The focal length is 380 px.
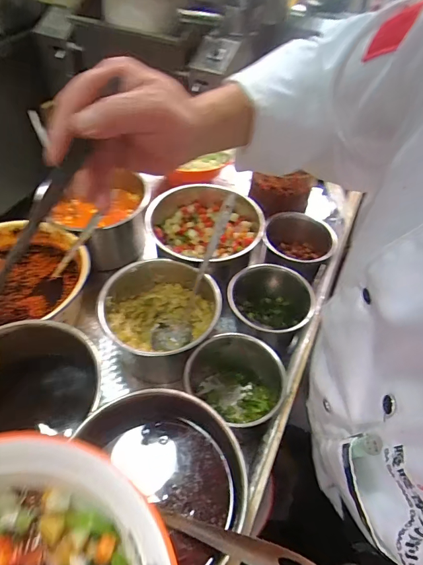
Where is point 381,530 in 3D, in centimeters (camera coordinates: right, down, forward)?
(12.1, 17.7, 26.9)

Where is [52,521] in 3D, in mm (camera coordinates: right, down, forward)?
(-101, 151, 239)

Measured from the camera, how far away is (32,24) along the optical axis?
4.540ft

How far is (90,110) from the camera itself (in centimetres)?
23.7

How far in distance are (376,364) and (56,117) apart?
284 millimetres

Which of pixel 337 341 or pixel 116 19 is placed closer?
pixel 337 341

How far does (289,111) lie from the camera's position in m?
0.344

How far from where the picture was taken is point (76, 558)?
22.9 centimetres

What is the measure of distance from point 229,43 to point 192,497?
1.269m

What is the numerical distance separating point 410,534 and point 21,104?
5.736 ft

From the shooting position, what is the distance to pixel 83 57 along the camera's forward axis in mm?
1364

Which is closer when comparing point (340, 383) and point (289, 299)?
point (340, 383)

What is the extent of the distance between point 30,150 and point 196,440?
166.6 cm

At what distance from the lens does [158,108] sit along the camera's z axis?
0.794ft

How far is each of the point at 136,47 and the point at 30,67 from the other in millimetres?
481

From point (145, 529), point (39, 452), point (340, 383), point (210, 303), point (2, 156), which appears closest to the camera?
point (145, 529)

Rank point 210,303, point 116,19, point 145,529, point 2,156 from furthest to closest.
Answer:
point 2,156 → point 116,19 → point 210,303 → point 145,529

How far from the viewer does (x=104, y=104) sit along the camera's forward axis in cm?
23.6

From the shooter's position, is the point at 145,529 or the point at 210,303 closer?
the point at 145,529

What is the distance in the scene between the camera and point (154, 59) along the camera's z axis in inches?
47.35

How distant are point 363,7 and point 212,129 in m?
1.305

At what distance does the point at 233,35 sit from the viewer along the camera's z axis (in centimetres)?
121.2

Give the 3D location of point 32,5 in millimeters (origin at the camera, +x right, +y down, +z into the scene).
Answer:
(-645, -993, 1357)
